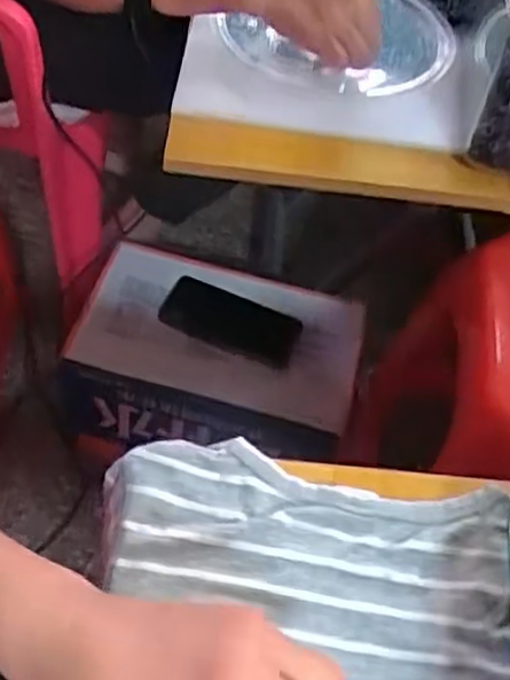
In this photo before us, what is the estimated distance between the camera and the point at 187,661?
0.994ft

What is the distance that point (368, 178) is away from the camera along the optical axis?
25.69 inches

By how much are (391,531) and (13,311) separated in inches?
29.66

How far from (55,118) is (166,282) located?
0.23m

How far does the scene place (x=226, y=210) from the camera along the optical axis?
109.8 centimetres

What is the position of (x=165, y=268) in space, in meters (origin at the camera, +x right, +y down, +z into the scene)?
(-0.111, -0.089, 0.955)

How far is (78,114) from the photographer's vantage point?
2.835ft

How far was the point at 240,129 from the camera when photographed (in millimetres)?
674

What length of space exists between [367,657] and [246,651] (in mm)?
98

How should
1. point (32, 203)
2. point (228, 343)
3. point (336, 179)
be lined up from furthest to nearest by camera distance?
point (32, 203), point (228, 343), point (336, 179)

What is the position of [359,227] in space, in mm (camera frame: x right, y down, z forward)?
(142, -153, 1049)

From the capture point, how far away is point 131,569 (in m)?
0.39

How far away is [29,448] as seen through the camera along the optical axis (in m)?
0.98

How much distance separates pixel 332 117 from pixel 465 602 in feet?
1.67

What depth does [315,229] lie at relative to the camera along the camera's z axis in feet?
3.53

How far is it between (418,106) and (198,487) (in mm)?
476

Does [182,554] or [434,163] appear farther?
[434,163]

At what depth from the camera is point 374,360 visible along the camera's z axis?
1.01 metres

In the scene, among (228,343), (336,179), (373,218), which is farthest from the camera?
(373,218)

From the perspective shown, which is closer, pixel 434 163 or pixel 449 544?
pixel 449 544

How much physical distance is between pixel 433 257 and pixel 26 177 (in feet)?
1.99

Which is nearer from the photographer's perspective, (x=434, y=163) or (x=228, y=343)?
(x=434, y=163)

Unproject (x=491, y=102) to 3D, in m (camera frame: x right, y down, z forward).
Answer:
(0.193, -0.195, 0.633)
